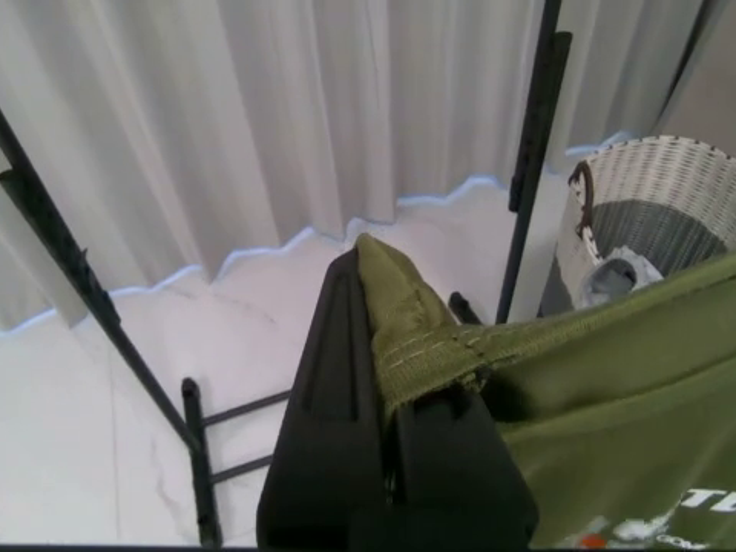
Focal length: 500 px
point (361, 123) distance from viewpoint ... 4.5 ft
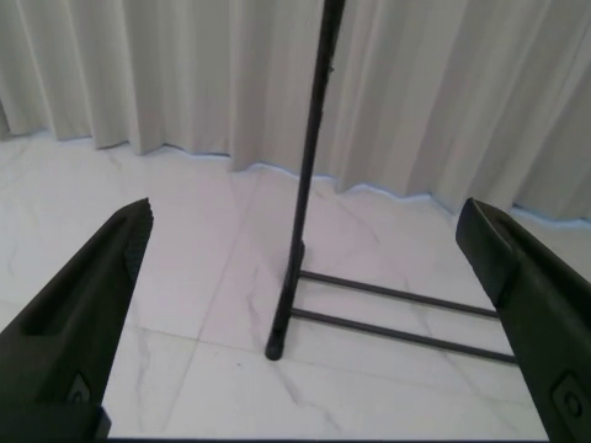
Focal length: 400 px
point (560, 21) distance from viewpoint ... 3.8 ft
